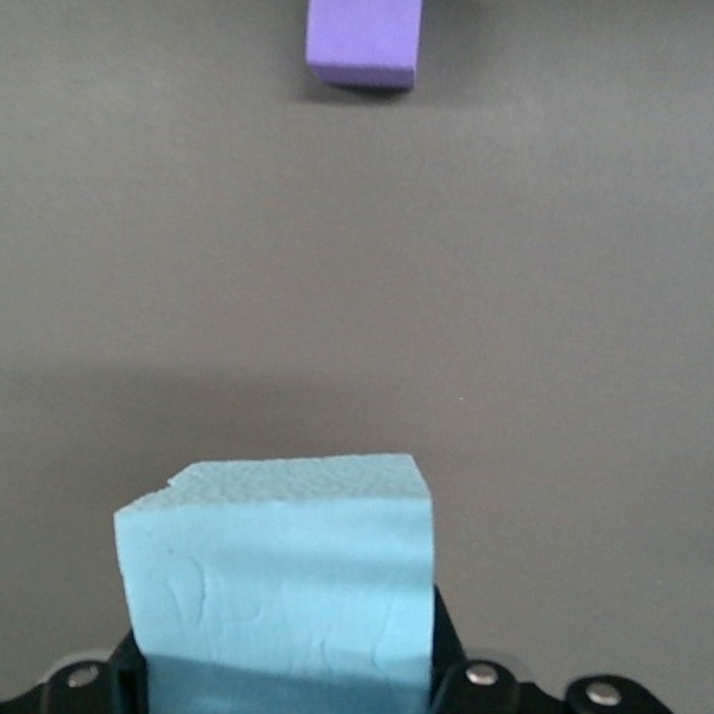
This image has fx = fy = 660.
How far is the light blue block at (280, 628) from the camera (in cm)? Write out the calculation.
Real size ≈ 6.5 cm
Edges: (133, 635), (433, 622)
Size in the image = sqrt((433 - 133)^2 + (635 - 622)^2) = 300 px
Distance = focal length * real size / size in the image = 660 * 6.5 / 300 = 14.3 cm
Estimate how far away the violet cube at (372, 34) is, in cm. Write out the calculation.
Real size ≈ 6.0 cm
Edges: (308, 30), (418, 37)
Size in the image = sqrt((418 - 308)^2 + (37 - 30)^2) = 110 px
Distance = focal length * real size / size in the image = 660 * 6.0 / 110 = 36.0 cm
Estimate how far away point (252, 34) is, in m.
0.418
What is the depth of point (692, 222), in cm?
41.2
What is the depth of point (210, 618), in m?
0.141
